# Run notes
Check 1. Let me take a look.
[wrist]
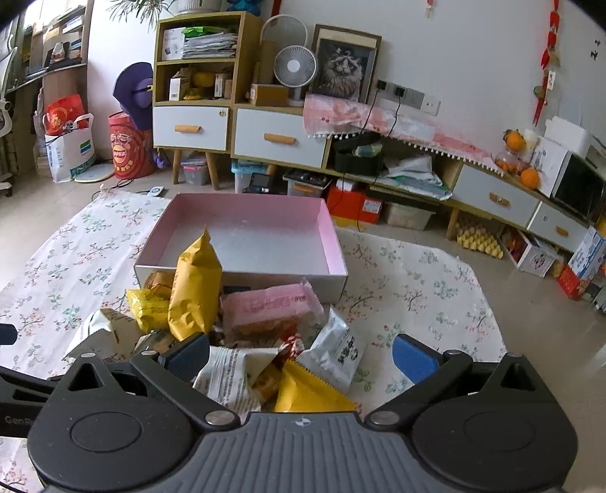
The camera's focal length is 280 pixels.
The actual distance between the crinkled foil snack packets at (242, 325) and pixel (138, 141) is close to 1.322 metres.
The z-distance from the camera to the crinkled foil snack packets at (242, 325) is 0.255 metres.
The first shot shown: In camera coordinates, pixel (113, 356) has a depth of 0.198 metres.
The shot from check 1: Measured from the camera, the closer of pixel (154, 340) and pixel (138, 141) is pixel (154, 340).
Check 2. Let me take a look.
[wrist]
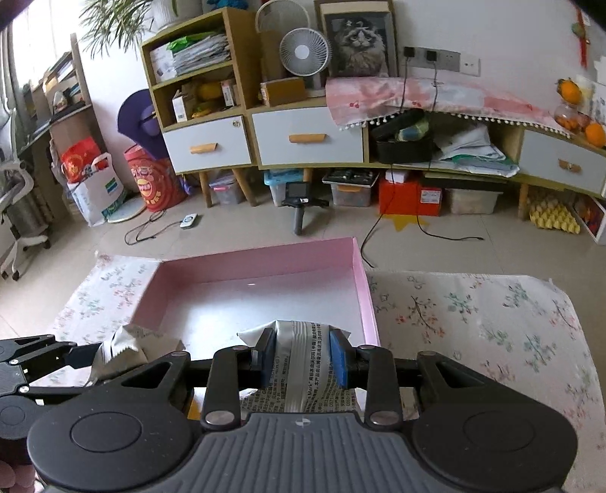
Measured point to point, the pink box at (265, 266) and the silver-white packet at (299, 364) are 0.228 metres apart.
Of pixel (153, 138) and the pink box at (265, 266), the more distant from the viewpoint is pixel (153, 138).
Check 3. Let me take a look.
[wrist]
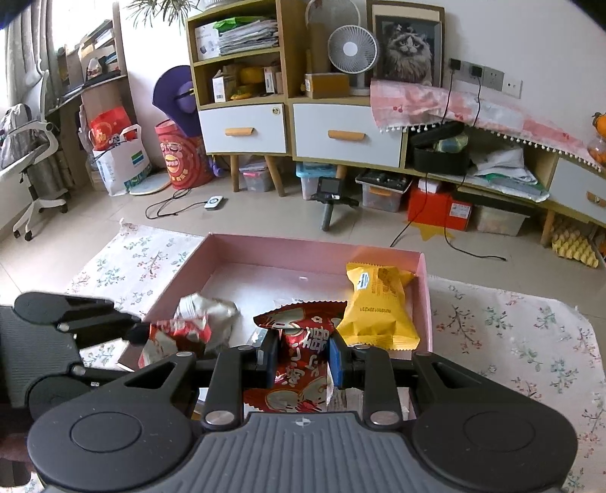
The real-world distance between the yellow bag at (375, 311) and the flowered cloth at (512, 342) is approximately 0.171 metres.
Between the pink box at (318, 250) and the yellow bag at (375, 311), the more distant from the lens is the pink box.
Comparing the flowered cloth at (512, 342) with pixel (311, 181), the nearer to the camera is the flowered cloth at (512, 342).
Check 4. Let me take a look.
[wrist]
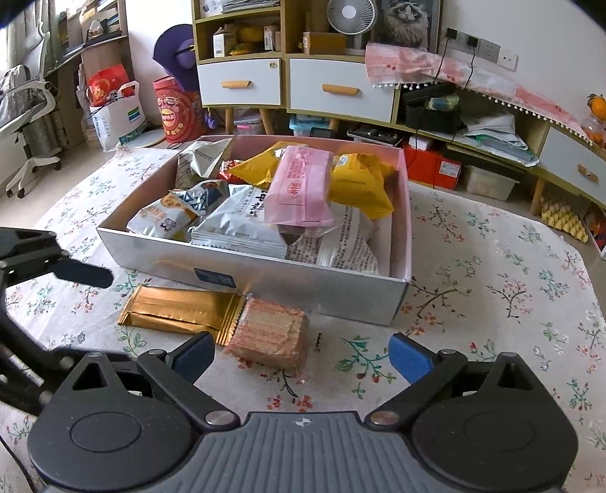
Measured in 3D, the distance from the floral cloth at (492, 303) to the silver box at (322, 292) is 0.149 metres.
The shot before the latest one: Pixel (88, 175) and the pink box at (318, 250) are 1.988 metres apart.
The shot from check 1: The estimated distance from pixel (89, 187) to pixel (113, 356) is 1.427 metres.
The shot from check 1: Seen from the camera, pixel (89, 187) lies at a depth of 1.121 metres.
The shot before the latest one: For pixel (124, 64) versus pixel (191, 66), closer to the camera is pixel (191, 66).
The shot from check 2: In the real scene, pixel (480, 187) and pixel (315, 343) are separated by 0.963 metres, point to point.
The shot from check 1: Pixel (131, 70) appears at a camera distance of 0.853 metres.
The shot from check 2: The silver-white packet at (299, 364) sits 0.112 metres from the camera.
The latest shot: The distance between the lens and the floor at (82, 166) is 1.198 metres.
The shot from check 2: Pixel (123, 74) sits 0.985 metres from the camera.
